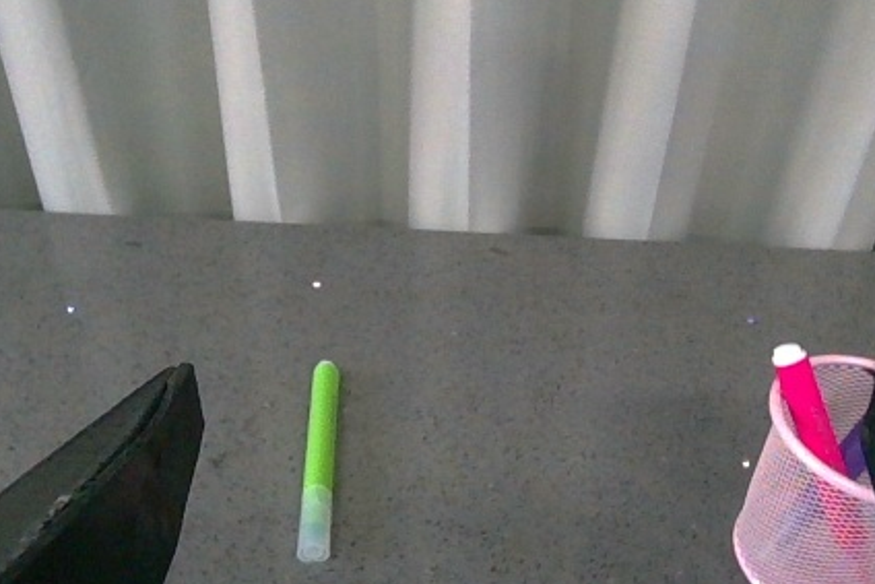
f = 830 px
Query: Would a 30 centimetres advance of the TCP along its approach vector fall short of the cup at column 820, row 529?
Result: No.
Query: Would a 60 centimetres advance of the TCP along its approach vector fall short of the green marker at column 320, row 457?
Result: No.
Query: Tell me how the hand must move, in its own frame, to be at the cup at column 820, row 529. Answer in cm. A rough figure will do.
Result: Right 15 centimetres / down 22 centimetres / forward 17 centimetres.
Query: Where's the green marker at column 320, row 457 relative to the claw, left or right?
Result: Left.
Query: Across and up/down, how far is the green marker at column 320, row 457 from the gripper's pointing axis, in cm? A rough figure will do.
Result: Left 8 centimetres / down 26 centimetres.
